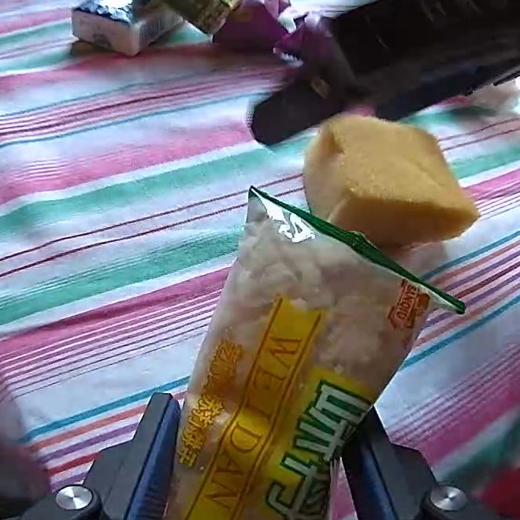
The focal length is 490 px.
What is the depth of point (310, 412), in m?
0.10
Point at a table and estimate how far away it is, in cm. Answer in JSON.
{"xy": [79, 166], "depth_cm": 22.0}
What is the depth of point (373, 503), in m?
0.08
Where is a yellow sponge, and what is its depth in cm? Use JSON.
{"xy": [387, 182], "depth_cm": 19.6}
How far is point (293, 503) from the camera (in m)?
0.10
